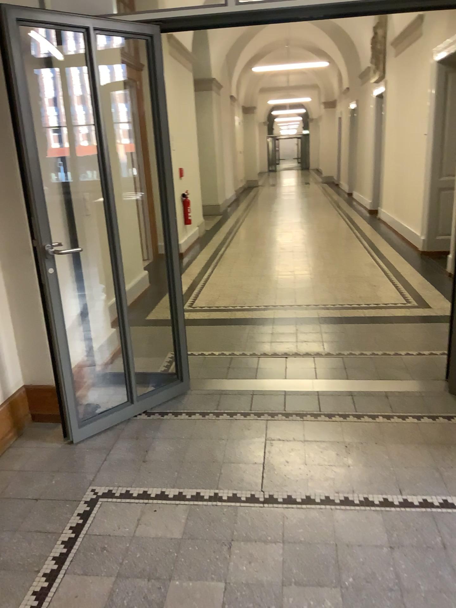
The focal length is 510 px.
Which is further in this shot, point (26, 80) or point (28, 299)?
point (28, 299)

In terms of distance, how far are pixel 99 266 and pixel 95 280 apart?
105 millimetres

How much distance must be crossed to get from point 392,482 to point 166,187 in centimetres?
188

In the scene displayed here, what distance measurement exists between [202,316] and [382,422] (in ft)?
7.19

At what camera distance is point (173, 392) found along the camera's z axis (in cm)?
313

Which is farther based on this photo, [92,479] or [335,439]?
[335,439]

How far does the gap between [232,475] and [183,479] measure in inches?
9.2

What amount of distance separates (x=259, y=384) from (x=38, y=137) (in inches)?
76.0

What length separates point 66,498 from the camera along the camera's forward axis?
89.1 inches

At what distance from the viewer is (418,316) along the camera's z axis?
4340mm

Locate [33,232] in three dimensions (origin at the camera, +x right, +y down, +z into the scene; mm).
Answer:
(-902, -301, 2352)

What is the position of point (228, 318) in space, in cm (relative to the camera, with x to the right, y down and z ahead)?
(1, 19, 452)

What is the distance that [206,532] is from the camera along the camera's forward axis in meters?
2.02

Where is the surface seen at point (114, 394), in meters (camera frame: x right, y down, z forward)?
(-0.70, 0.60, 3.11)

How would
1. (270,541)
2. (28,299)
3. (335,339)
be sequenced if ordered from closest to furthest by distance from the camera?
(270,541) → (28,299) → (335,339)

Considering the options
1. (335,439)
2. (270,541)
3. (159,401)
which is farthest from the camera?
(159,401)

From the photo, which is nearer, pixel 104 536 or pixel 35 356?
pixel 104 536

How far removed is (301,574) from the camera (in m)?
1.80

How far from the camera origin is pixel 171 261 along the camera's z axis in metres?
2.94

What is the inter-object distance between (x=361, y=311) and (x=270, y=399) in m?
1.83

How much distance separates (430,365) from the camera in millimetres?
3414

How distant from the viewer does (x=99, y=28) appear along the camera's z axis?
2428 millimetres

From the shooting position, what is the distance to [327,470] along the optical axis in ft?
7.75
